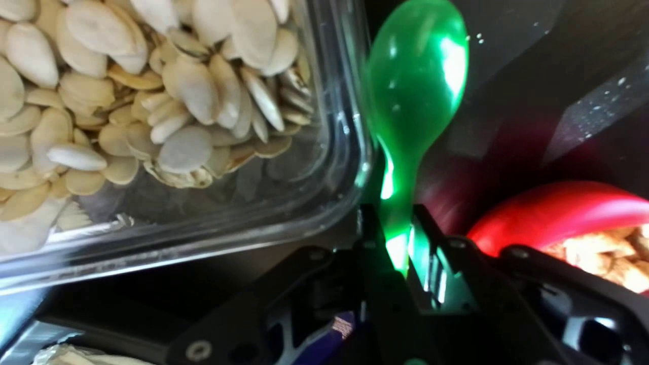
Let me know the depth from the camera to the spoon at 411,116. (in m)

0.133m

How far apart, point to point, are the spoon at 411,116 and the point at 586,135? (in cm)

9.8cm

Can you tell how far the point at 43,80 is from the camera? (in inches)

4.3in

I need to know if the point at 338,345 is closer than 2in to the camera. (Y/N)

N

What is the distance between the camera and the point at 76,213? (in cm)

12.4cm

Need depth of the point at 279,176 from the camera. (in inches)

4.7in

